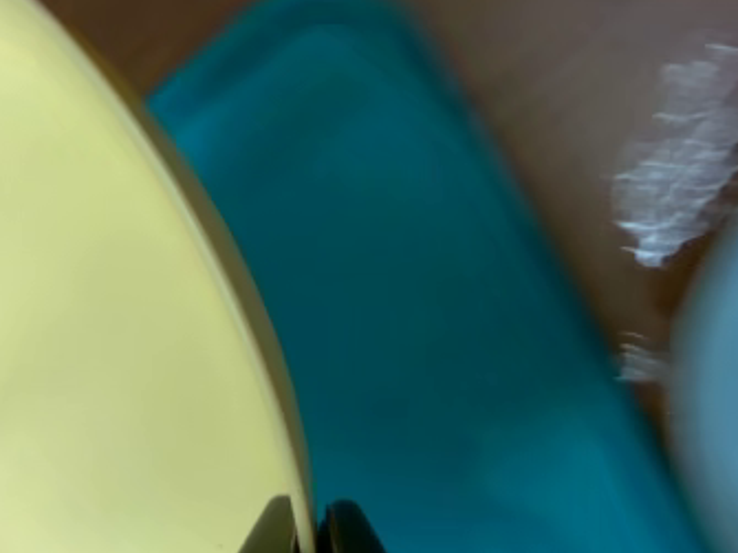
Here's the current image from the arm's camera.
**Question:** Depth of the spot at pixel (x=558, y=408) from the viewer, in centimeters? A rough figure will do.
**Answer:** About 27 centimeters.

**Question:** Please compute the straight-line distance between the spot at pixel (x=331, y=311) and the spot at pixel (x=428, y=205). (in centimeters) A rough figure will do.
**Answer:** About 6 centimeters.

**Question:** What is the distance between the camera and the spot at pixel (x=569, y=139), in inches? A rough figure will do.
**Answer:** About 10 inches.

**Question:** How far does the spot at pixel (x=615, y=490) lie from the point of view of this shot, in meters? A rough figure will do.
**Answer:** About 0.26 meters.

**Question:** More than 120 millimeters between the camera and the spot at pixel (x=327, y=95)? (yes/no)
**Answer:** Yes.

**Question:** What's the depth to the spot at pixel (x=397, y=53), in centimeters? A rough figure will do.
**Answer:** About 28 centimeters.

